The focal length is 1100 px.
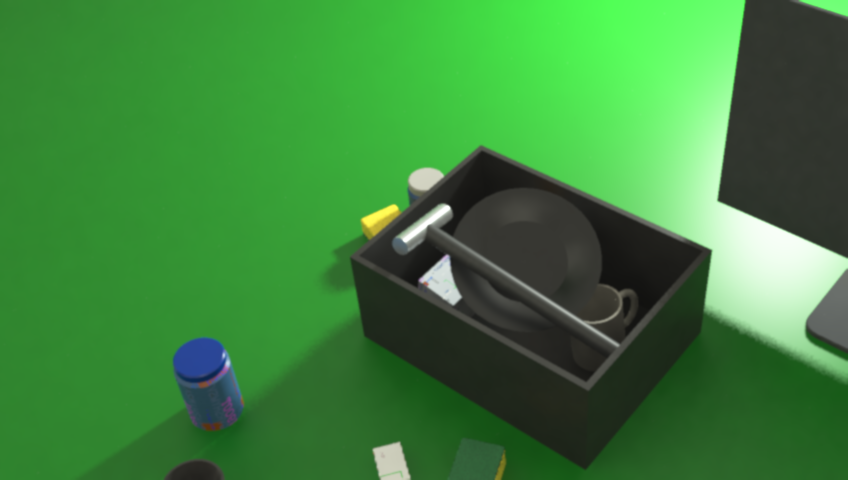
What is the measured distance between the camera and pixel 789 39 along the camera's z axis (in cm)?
142.2

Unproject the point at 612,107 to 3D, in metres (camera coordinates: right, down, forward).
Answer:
(0.345, -0.243, 2.015)

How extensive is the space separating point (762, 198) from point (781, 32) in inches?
11.11

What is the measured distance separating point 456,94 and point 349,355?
65.4 centimetres

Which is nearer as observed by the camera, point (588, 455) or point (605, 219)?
point (588, 455)

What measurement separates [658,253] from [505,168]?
272 mm

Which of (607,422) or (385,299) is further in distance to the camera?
(385,299)

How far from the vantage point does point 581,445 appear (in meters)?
1.431

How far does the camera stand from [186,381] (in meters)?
1.485

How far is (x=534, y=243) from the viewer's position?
1.569m

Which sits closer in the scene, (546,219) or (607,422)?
(607,422)

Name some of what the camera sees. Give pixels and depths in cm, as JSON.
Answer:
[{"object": "hammer", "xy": [499, 278], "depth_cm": 150.2}, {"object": "plate", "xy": [529, 253], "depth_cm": 156.4}]

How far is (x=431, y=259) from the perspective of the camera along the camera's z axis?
5.605ft

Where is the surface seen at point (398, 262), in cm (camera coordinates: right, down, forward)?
(-3.8, 3.3, 163.6)

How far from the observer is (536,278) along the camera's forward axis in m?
1.551

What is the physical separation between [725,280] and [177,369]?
0.828 meters

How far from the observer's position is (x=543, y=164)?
75.44 inches

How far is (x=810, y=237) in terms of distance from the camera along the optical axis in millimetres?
1593
